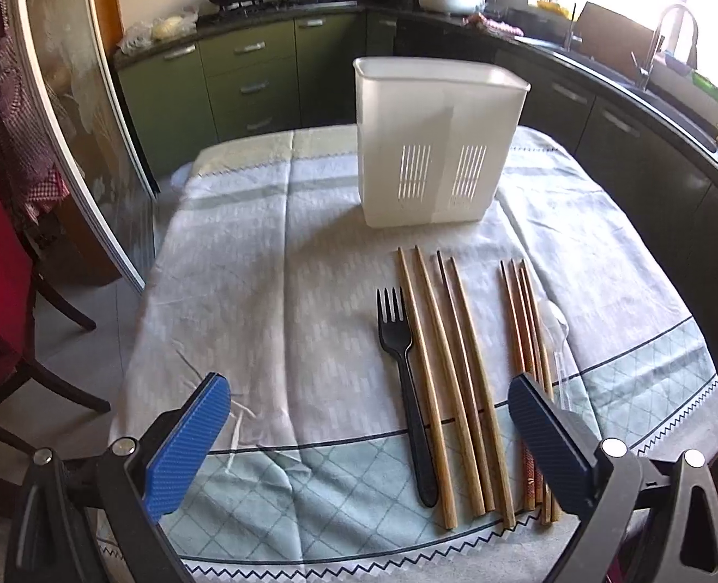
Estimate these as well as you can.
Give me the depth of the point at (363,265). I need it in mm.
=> 304
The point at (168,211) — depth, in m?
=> 1.435
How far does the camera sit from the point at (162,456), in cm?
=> 6.7
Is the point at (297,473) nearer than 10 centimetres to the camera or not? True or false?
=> false
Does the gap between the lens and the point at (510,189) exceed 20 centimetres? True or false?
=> true
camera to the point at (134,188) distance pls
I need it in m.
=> 1.153
